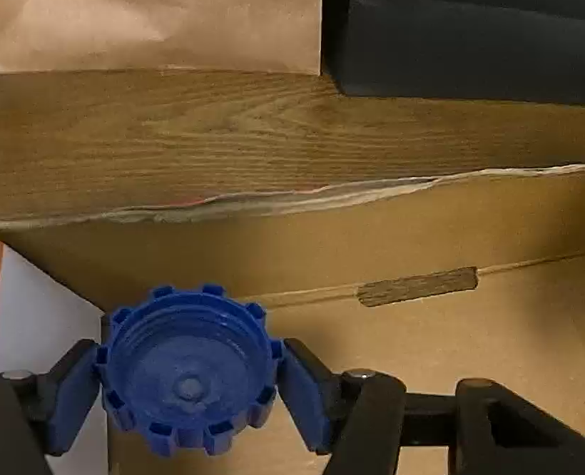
(1) Along the viewing direction, how far away is the open cardboard box at column 408, row 235?
Solution: 20.5 centimeters
(2) Is the point at column 316, row 37 nearer to the camera than the blue cap at column 185, row 363, or the other way round?
Solution: The blue cap at column 185, row 363
(3) Depth-wise, the point at column 312, row 149 or the point at column 280, row 455: which comes first?
Solution: The point at column 280, row 455
(4) Length of the straight line joining the open cardboard box at column 408, row 235 and the blue cap at column 185, row 363?
Solution: 10.2 centimeters
(5) Tell me the distance from the viewpoint to the point at column 407, row 142.
Solution: 28.8 centimeters
(6) Depth estimate for the point at column 343, row 92, please.
Solution: 30.3 centimeters
